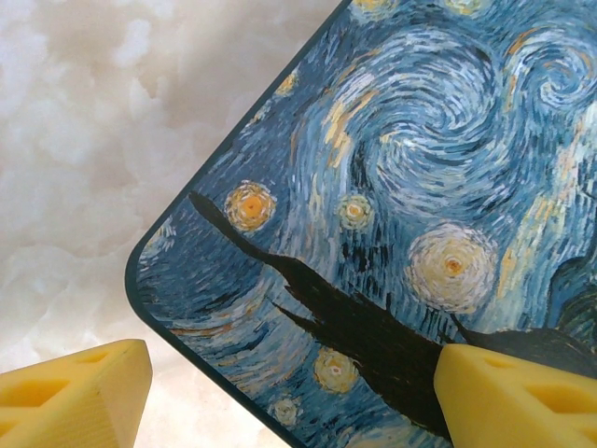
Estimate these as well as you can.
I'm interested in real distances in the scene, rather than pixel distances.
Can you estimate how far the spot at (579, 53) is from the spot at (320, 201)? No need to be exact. approx. 3 inches
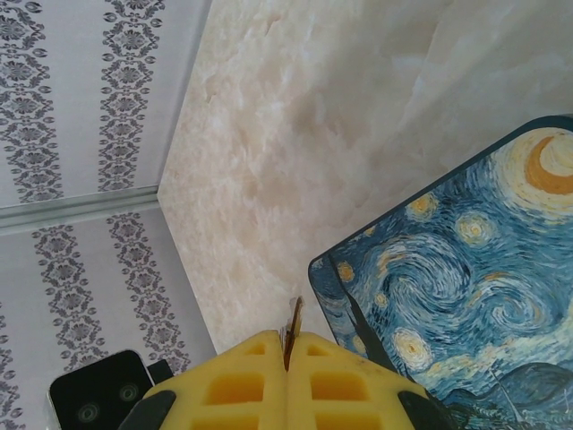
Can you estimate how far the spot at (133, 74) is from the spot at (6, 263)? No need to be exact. approx. 17 inches
